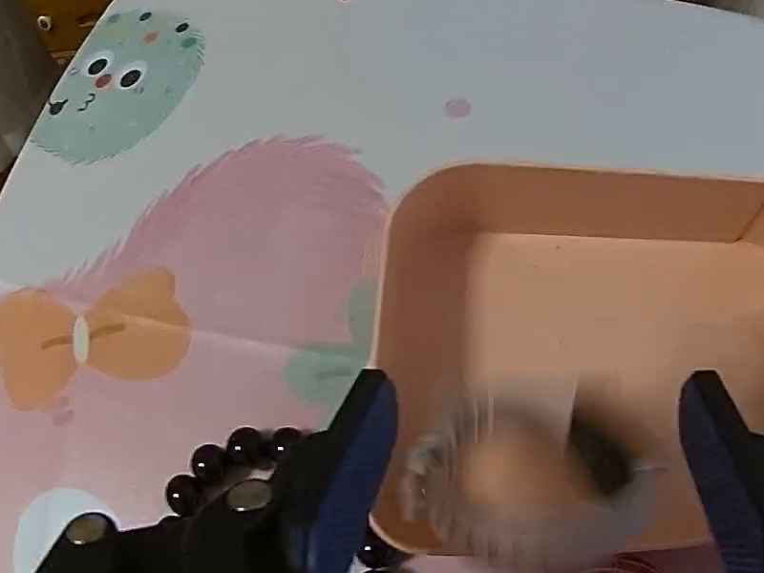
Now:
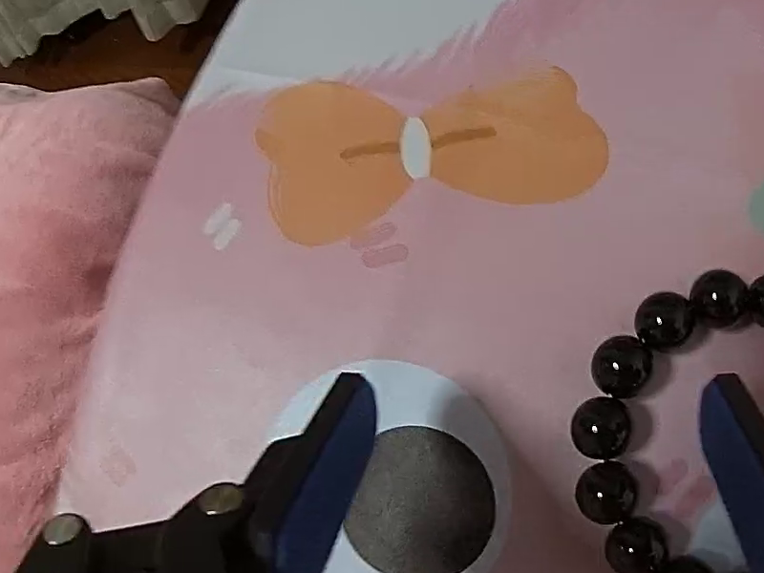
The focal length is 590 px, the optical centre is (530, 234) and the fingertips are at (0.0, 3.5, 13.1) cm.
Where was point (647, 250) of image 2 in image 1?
[208, 411]
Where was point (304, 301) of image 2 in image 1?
[24, 448]
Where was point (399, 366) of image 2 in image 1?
[72, 493]
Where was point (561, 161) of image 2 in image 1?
[160, 347]
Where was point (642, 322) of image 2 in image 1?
[194, 465]
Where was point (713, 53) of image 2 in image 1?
[277, 244]
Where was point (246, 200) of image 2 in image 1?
out of view
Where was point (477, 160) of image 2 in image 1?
[113, 348]
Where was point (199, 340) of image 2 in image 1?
out of view
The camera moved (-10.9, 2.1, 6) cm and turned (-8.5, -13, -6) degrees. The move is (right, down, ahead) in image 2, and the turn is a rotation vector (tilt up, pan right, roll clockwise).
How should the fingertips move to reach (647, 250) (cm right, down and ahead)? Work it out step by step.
Same point in image 1: (208, 411)
Lens distortion: too large to triangulate
Depth: about 15.8 cm
Right of the camera = (x - centre x) * depth / focal length = (647 - 530) * 15.8 / 590 = 3.1 cm
Down from the camera = (y - centre y) * depth / focal length = (250 - 234) * 15.8 / 590 = 0.4 cm
From the fingertips = (right, down, depth) - fingertips = (3.1, 0.4, 15.8) - (0.0, 3.5, 13.1) = (3.1, -3.1, 2.7) cm
Would the fingertips close on that exact spot? no
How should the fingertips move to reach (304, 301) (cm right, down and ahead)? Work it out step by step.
Same point in image 1: (24, 448)
Lens distortion: too large to triangulate
Depth: about 15.6 cm
Right of the camera: about -6.3 cm
Down from the camera: about 1.9 cm
From the fingertips = (right, down, depth) - fingertips = (-6.3, 1.9, 15.6) - (0.0, 3.5, 13.1) = (-6.3, -1.6, 2.5) cm
Would the fingertips close on that exact spot? no
